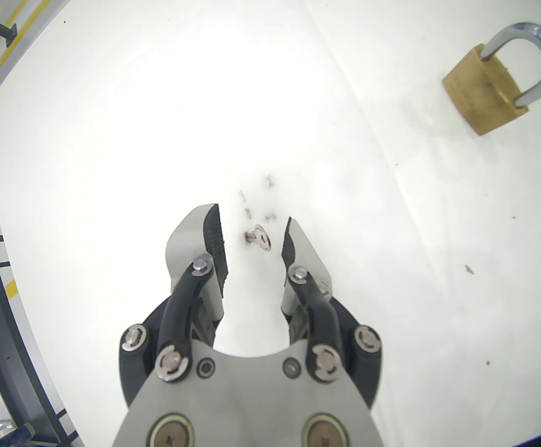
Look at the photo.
In camera coordinates, the spot at (309, 223) has a depth of 15.2 cm.
From the viewpoint of this photo, the spot at (348, 44) is 13.8 cm away.
In camera coordinates, the spot at (113, 20) has a depth of 18.2 cm.
The small silver key near (259, 237) lies at roughly 16.0 cm from the camera.
Between the spot at (417, 196) and the spot at (267, 326), the one that comes first in depth is the spot at (417, 196).
